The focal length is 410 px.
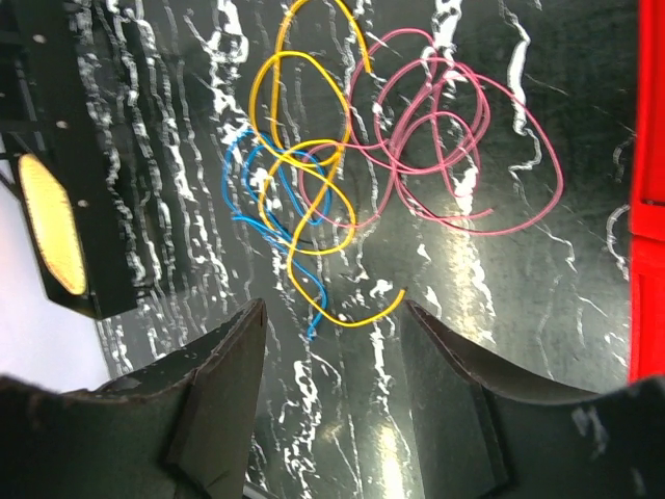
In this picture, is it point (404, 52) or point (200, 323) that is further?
point (200, 323)

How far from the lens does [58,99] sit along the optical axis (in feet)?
1.565

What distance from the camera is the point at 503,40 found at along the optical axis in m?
0.225

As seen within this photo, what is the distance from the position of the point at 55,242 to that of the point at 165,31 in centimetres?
40.9

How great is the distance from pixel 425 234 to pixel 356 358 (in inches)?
5.29

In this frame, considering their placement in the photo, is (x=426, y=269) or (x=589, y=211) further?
(x=426, y=269)

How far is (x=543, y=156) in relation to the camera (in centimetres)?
22.8

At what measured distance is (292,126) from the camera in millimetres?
335

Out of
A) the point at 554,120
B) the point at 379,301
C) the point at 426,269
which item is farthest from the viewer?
the point at 379,301

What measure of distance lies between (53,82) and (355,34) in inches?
15.73

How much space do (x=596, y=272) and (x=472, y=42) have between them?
0.493 ft

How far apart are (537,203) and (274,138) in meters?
0.213

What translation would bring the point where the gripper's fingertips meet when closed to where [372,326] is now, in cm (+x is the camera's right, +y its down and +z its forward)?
(3.1, 4.1, 18.7)

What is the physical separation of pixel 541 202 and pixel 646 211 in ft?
0.206

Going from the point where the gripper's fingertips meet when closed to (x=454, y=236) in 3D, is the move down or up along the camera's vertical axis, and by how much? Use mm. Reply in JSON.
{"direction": "up", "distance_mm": 31}

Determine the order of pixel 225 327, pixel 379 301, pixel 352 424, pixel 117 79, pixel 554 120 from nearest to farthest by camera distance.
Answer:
1. pixel 225 327
2. pixel 554 120
3. pixel 379 301
4. pixel 352 424
5. pixel 117 79

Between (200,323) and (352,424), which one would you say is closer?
(352,424)

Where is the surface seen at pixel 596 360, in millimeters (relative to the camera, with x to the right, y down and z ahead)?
(153, 62, 237)

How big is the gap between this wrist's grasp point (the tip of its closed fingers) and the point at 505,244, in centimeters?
15.1

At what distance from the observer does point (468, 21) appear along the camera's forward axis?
234mm

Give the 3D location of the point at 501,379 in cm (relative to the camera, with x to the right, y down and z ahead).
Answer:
(3.1, 2.3, 7.5)

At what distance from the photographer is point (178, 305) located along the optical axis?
53.0 centimetres

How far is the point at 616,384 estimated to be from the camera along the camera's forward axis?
0.766ft

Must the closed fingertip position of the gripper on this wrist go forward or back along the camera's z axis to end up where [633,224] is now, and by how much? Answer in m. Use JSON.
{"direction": "forward", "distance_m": 0.034}

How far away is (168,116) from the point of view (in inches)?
17.25

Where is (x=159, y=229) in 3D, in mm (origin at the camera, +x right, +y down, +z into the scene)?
(-223, -31, 511)

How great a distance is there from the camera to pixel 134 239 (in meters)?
0.561
